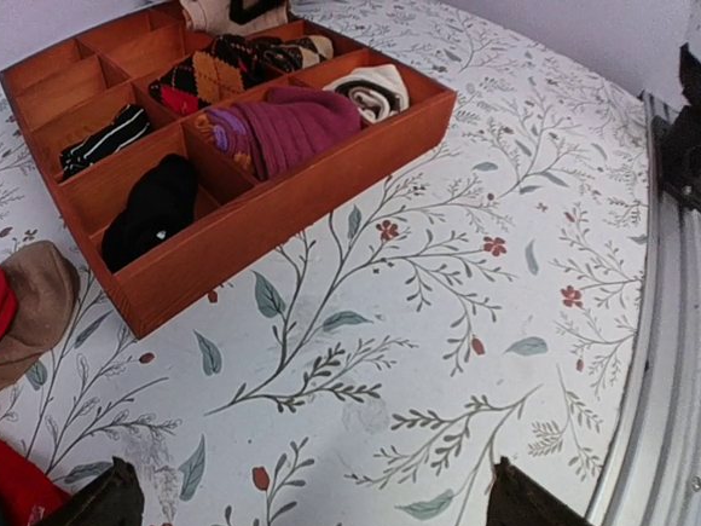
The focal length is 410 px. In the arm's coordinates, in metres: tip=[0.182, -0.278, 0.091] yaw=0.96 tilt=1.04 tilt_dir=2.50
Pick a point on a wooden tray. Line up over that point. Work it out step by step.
Wooden tray: pixel (65, 91)
Spot straight below the gripper: (300, 509)
Error right in the picture ≈ -0.217 m
Error up in the picture ≈ 0.298 m
Picture right, in the arm's axes = (cos(yaw), sin(yaw)) = (cos(0.96), sin(0.96)) = (0.574, 0.819)
Picture up, in the arm's axes = (-sin(yaw), cos(yaw)) = (-0.819, 0.574)
Move = error right × picture right + error up × picture up = -0.217 × (0.574, 0.819) + 0.298 × (-0.819, 0.574) = (-0.369, -0.007) m
Goal = tip + move = (0.182, -0.278) + (-0.369, -0.007) = (-0.187, -0.285) m
Distance to move = √((-0.369)² + (-0.007)²) = 0.369 m
Lined up already (within 0.02 m)? 0.369 ≥ 0.02, so no
